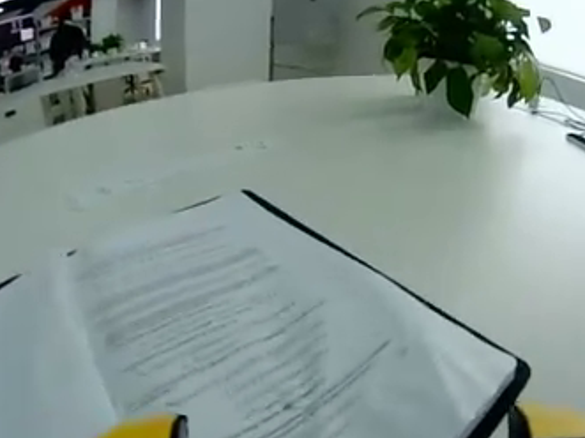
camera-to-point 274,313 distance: 22.0 centimetres.
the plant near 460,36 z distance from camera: 62.4 centimetres.
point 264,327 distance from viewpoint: 21.0 centimetres.
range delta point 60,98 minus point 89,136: 292.2 centimetres.
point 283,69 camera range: 351.7 centimetres.
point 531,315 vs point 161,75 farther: Point 161,75.
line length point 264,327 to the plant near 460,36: 68.9 centimetres.
